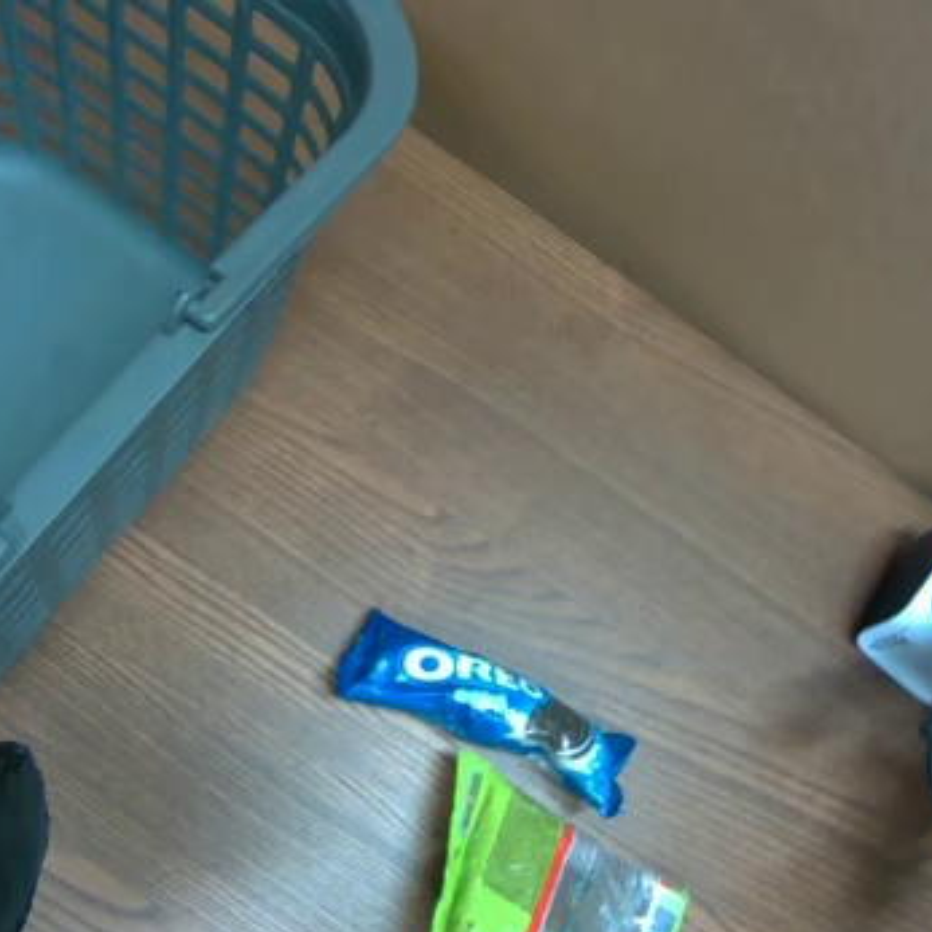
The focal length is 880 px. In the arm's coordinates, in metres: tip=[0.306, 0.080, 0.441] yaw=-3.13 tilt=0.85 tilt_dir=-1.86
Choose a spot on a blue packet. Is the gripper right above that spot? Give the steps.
Blue packet: at (409, 672)
Where the gripper would land: (238, 796)
Gap right in the picture ≈ 0.088 m
Gap up in the picture ≈ 0.070 m
Picture right, in the arm's axes = (cos(yaw), sin(yaw)) = (cos(-3.13), sin(-3.13)) = (-1.000, -0.012)
Picture up, in the arm's axes = (-sin(yaw), cos(yaw)) = (0.012, -1.000)
Move = gap right · picture right + gap up · picture up = 0.088 · (-1.000, -0.012) + 0.070 · (0.012, -1.000) = (-0.087, -0.071) m
New position = tip + move = (0.306, 0.080) + (-0.087, -0.071) = (0.219, 0.009) m
Length of the move = √((-0.087)² + (-0.071)²) = 0.112 m
Lined up (within 0.02 m)? 0.112 ≥ 0.02, so no
